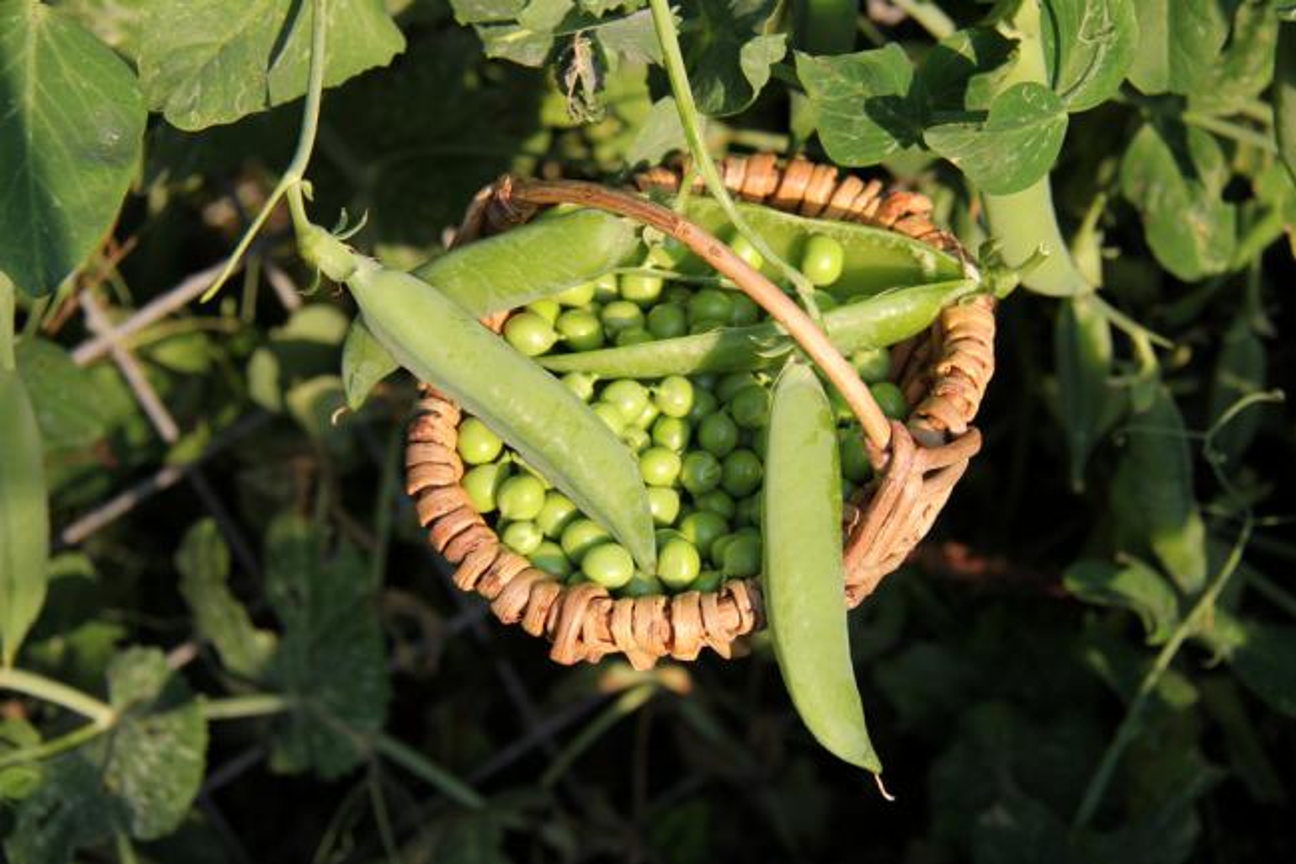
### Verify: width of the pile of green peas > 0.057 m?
yes

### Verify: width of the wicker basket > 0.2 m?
no

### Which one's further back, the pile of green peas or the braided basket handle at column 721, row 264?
pile of green peas

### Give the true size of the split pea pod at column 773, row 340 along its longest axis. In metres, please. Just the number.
0.089

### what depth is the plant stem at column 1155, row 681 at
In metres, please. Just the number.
0.535

